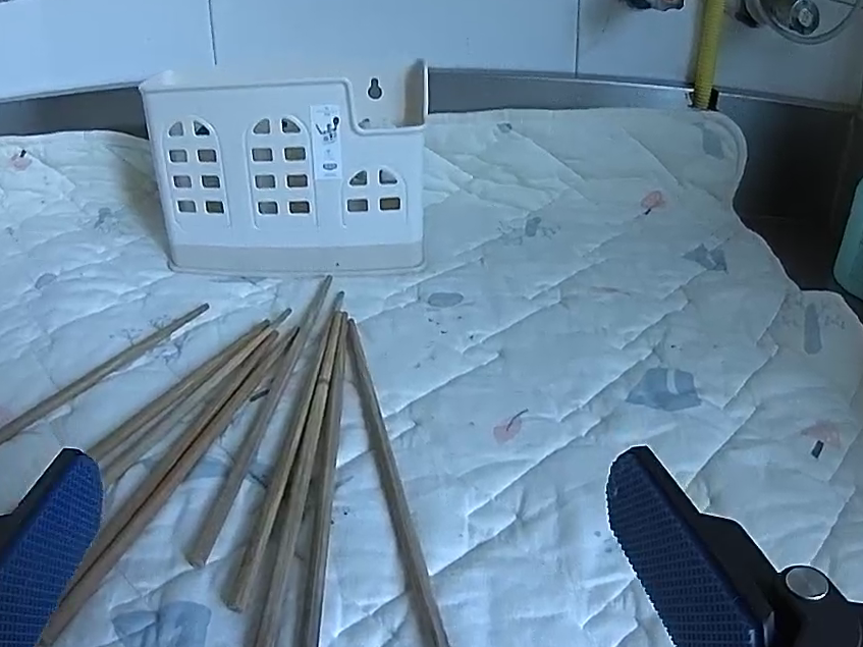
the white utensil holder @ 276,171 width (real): 186mm
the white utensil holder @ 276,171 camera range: 413mm
